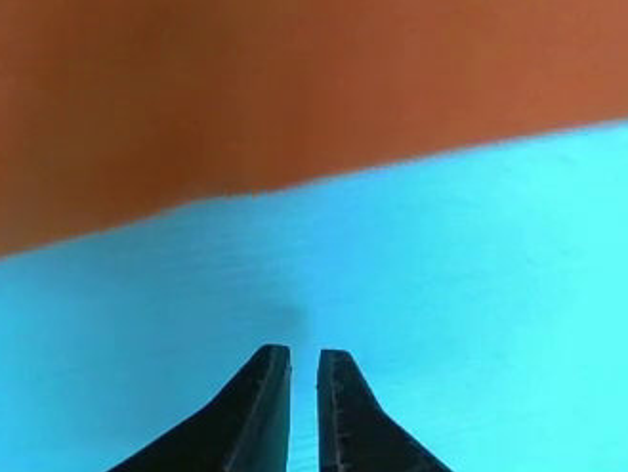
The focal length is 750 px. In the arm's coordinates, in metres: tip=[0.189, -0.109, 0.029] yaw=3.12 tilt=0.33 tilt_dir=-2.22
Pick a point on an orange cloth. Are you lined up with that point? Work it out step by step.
Orange cloth: pixel (23, 29)
Going straight down, the gripper lands at: (285, 297)
Gap right in the picture ≈ -0.041 m
Gap up in the picture ≈ 0.064 m
Picture right, in the arm's axes = (cos(yaw), sin(yaw)) = (cos(3.12), sin(3.12)) = (-1.000, 0.022)
Picture up, in the arm's axes = (-sin(yaw), cos(yaw)) = (-0.022, -1.000)
Move = gap right × picture right + gap up × picture up = -0.041 × (-1.000, 0.022) + 0.064 × (-0.022, -1.000) = (0.040, -0.065) m
Target = tip + move = (0.189, -0.109) + (0.040, -0.065) = (0.229, -0.174) m
Distance to move = √(0.040² + (-0.065)²) = 0.076 m
Lined up (within 0.02 m)? 0.076 ≥ 0.02, so no
